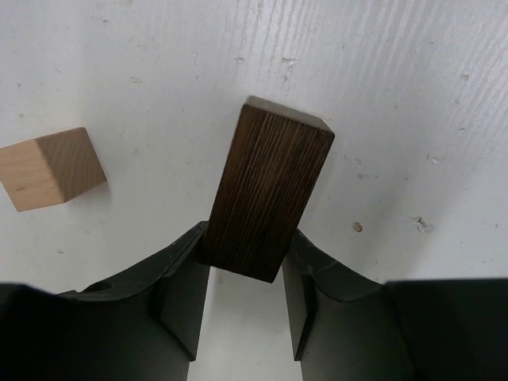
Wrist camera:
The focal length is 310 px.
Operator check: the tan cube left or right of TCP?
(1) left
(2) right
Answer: (1) left
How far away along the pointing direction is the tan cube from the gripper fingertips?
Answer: 0.010 m
